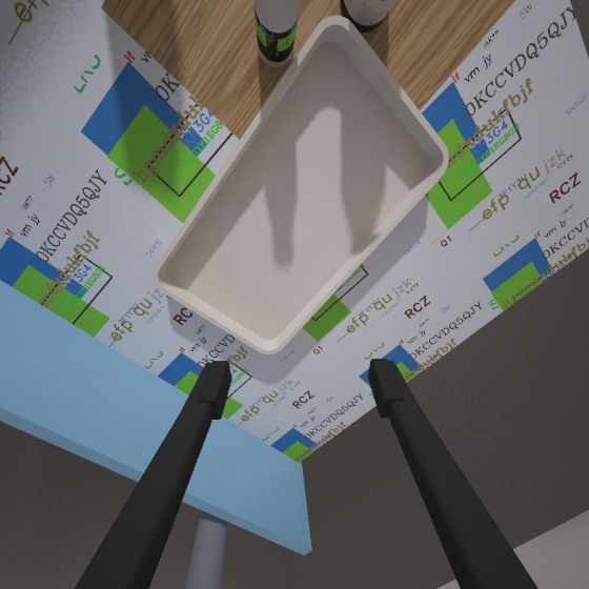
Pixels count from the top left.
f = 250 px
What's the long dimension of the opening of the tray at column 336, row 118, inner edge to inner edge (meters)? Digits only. 0.396
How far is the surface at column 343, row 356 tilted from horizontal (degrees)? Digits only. 0
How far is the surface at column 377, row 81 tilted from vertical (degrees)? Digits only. 1
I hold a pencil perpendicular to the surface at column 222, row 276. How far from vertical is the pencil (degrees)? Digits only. 0
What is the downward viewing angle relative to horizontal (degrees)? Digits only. 67
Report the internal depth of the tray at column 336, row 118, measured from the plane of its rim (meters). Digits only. 0.034
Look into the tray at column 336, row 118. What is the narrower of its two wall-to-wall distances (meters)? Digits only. 0.222
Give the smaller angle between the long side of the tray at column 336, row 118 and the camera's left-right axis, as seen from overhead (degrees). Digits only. 50
